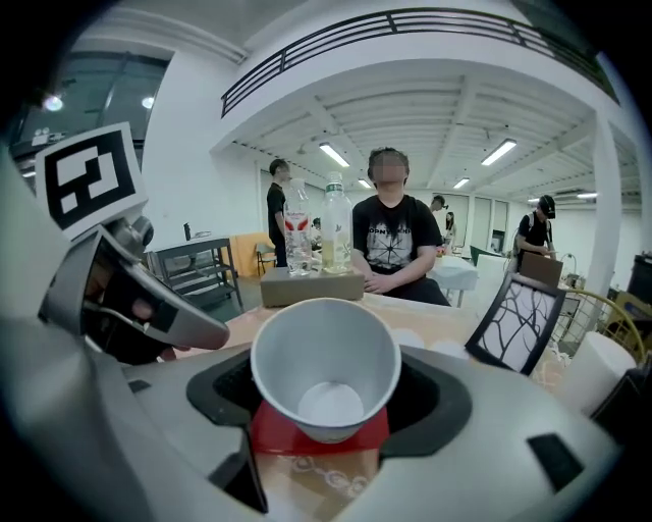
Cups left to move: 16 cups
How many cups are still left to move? 16 cups
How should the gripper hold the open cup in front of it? Grip it gently by its sides and keep it upright so the thin wall isn't crushed.
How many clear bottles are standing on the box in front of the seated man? Two bottles
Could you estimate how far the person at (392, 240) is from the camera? Around 0.71 m
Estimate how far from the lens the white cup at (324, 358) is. Around 0.11 m
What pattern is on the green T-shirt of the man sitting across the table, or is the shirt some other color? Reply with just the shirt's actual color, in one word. Black
